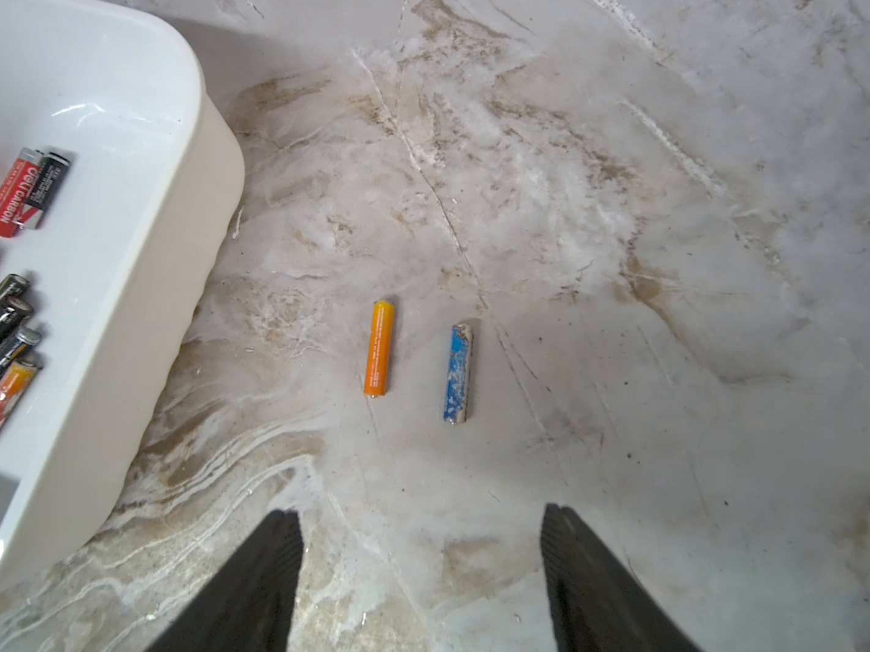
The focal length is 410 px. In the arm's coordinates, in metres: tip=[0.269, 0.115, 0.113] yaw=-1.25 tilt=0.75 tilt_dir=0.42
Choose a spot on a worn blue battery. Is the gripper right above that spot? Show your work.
Worn blue battery: at (461, 333)
Going straight down, the gripper lands at: (446, 475)
Offset right in the picture ≈ 0.008 m
Offset up in the picture ≈ 0.060 m
Picture right, in the arm's axes = (cos(yaw), sin(yaw)) = (cos(-1.25), sin(-1.25)) = (0.315, -0.949)
Picture up, in the arm's axes = (-sin(yaw), cos(yaw)) = (0.949, 0.315)
Move = offset right * picture right + offset up * picture up = 0.008 * (0.315, -0.949) + 0.060 * (0.949, 0.315) = (0.059, 0.011) m
Target = tip + move = (0.269, 0.115) + (0.059, 0.011) = (0.328, 0.126) m
Length of the move = sqrt(0.059^2 + 0.011^2) = 0.060 m
Lined up (within 0.02 m)? 0.060 >= 0.02, so no
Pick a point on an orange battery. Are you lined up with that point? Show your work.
Orange battery: at (384, 310)
Going straight down, the gripper lands at: (446, 475)
Offset right in the picture ≈ -0.029 m
Offset up in the picture ≈ 0.071 m
Picture right, in the arm's axes = (cos(yaw), sin(yaw)) = (cos(-1.25), sin(-1.25)) = (0.315, -0.949)
Picture up, in the arm's axes = (-sin(yaw), cos(yaw)) = (0.949, 0.315)
Move = offset right * picture right + offset up * picture up = -0.029 * (0.315, -0.949) + 0.071 * (0.949, 0.315) = (0.058, 0.050) m
Target = tip + move = (0.269, 0.115) + (0.058, 0.050) = (0.327, 0.165) m
Length of the move = sqrt(0.058^2 + 0.050^2) = 0.077 m
Lined up (within 0.02 m)? 0.077 >= 0.02, so no
